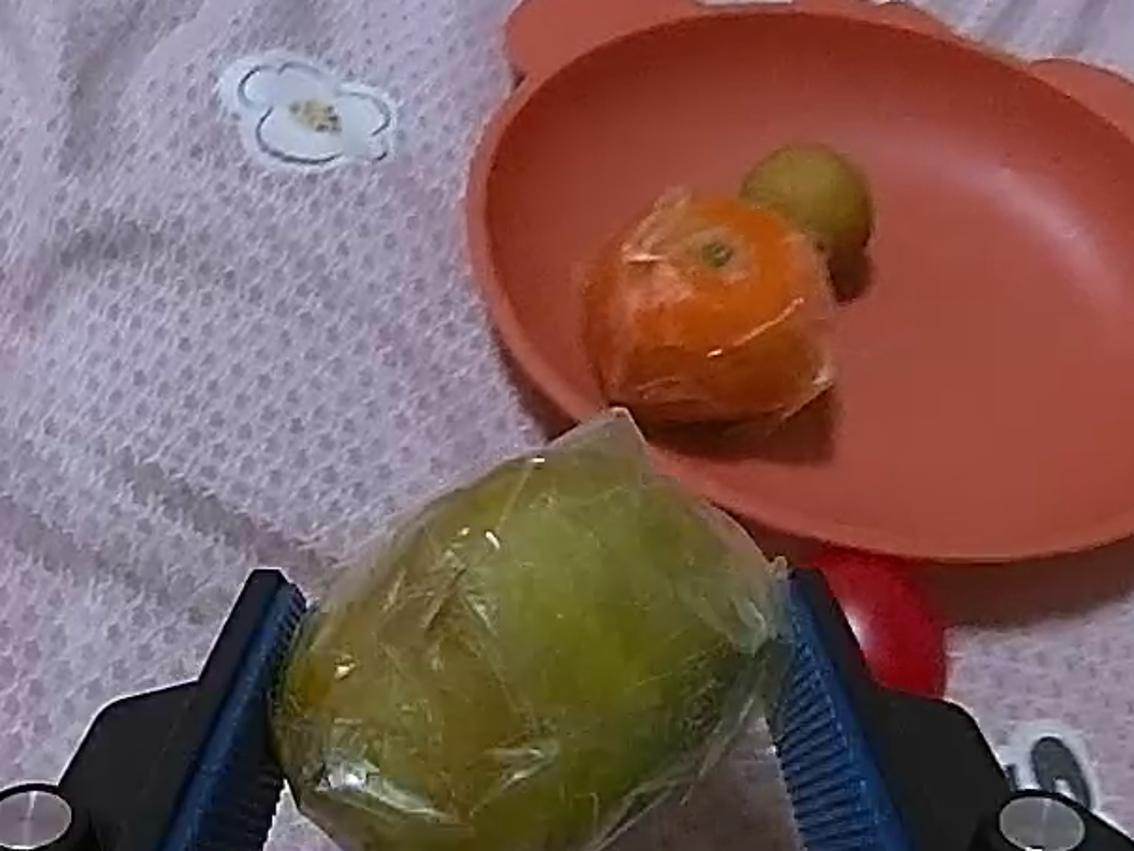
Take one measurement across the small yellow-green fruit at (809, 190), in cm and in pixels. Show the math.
Physical size ≈ 2.7 cm
Opposite edges: (773, 152), (868, 253)
Size in the image = √((868 − 773)² + (253 − 152)²) = 139 px
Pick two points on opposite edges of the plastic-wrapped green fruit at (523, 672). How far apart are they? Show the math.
Physical size ≈ 3.4 cm
Opposite edges: (404, 522), (641, 819)
Size in the image = √((641 − 404)² + (819 − 522)²) = 380 px
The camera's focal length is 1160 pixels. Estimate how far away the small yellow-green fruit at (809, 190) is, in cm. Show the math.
Distance from the camera = focal length × physical size / size in the image = 1160 × 2.7 / 139 = 22.5 cm
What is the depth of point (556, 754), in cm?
9.2
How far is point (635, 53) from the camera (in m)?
0.240
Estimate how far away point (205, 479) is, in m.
0.181
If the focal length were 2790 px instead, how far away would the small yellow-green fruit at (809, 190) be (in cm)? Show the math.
Distance from the camera = focal length × physical size / size in the image = 2790 × 2.7 / 139 = 54.2 cm
